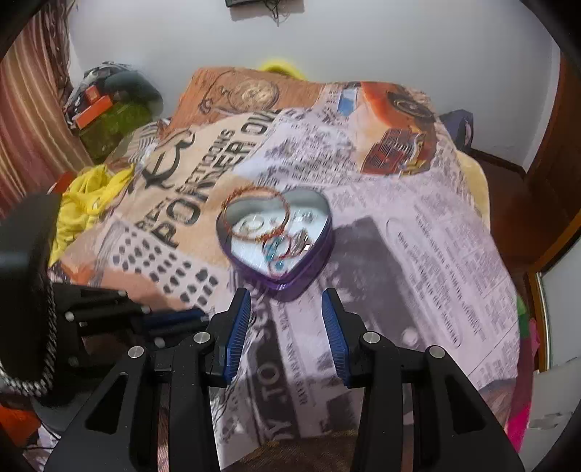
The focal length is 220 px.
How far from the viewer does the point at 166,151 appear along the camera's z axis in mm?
300

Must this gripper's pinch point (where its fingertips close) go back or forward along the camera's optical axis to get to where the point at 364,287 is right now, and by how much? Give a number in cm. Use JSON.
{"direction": "forward", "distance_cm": 3.6}

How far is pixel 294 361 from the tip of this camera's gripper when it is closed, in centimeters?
4.7

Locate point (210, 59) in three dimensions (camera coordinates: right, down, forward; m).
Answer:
(-0.457, -1.132, 1.013)

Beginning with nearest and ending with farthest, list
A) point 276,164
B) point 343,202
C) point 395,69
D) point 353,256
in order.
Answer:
point 353,256
point 343,202
point 276,164
point 395,69

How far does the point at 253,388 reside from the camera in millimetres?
128

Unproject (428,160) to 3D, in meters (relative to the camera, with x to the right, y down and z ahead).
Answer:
(0.228, -0.125, 0.283)

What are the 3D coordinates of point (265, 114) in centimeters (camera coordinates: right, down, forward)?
(-2.8, -20.7, 32.9)

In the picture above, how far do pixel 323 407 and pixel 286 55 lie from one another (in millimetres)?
1443

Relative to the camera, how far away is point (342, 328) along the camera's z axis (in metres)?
0.084

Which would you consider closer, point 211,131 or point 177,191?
point 177,191

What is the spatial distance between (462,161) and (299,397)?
1.552 ft

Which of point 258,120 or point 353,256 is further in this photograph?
point 258,120

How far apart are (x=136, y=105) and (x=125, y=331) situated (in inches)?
69.12

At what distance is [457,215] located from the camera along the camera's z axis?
19.9 centimetres

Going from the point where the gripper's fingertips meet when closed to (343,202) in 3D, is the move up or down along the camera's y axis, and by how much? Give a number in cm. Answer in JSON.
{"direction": "up", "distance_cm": 7.6}

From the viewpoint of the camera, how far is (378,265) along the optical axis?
0.175 metres

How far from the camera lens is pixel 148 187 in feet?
0.846

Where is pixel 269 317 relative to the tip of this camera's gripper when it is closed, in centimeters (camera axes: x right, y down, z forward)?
(-1.2, 2.2, 3.2)

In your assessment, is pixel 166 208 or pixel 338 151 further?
pixel 338 151

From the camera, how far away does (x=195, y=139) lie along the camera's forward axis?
0.307 metres

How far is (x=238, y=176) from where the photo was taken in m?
0.248

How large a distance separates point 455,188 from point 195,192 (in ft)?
1.172

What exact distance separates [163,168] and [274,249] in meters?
0.223

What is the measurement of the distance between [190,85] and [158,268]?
0.625 meters

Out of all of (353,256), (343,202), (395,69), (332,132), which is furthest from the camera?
(395,69)

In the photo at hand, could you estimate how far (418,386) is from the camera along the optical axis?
0.059m
